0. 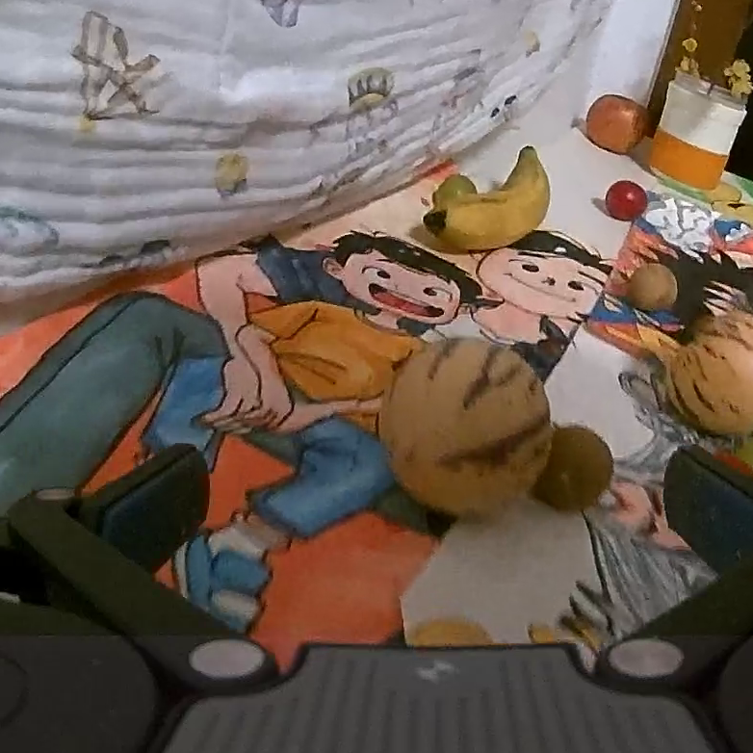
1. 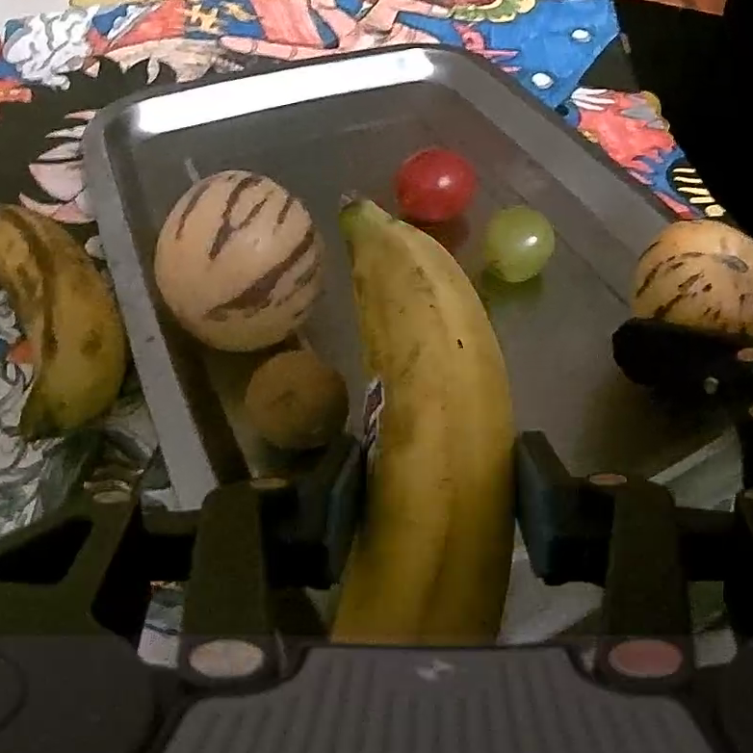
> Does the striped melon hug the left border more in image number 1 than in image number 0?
Yes
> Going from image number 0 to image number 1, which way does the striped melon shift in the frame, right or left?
Left
